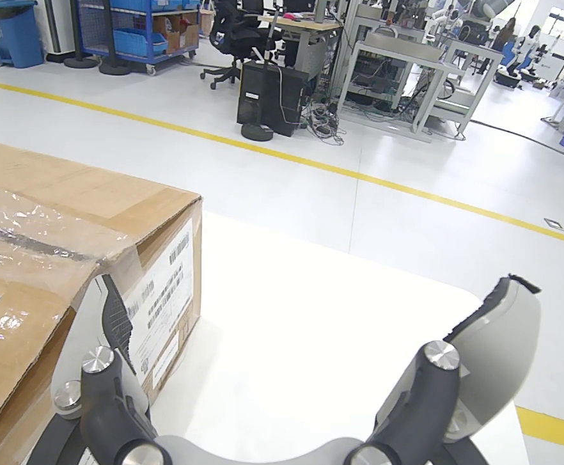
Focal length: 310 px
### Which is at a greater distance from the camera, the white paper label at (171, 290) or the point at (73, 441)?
The white paper label at (171, 290)

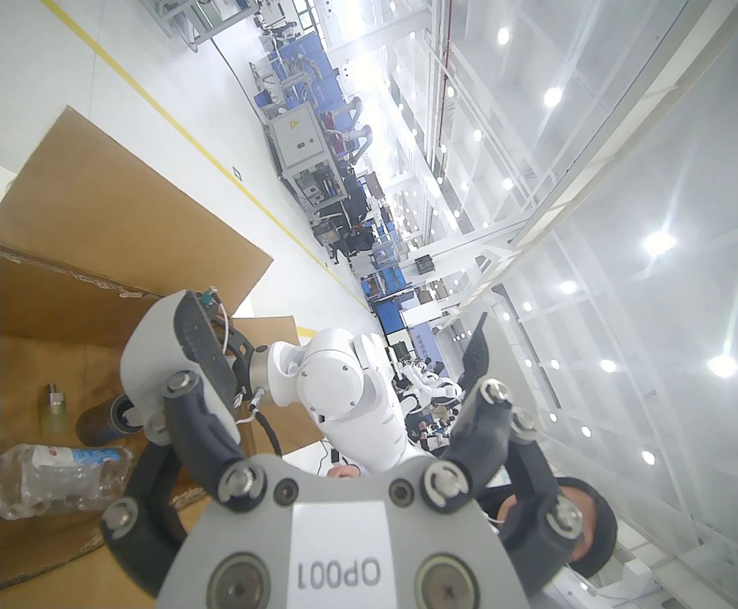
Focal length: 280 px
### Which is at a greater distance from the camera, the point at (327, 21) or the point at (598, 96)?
The point at (327, 21)

